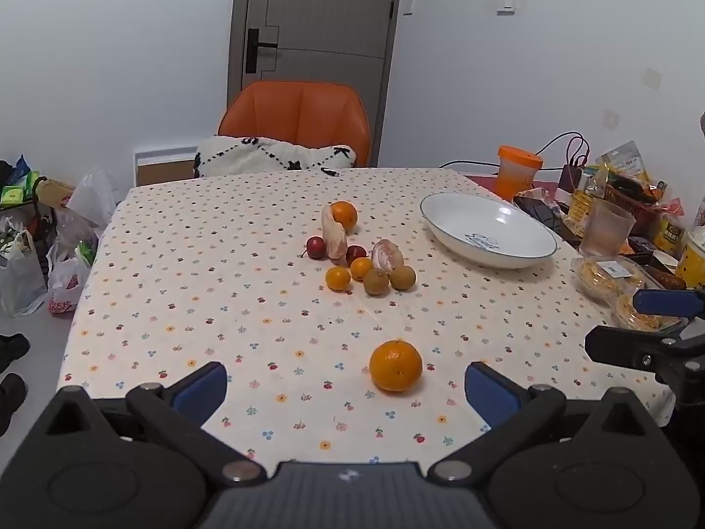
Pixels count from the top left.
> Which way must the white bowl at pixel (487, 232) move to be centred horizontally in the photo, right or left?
left
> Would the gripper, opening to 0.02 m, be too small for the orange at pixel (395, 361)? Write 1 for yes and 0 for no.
1
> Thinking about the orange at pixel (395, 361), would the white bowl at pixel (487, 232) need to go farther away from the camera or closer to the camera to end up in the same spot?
closer
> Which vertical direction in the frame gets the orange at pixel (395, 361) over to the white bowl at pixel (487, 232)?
up
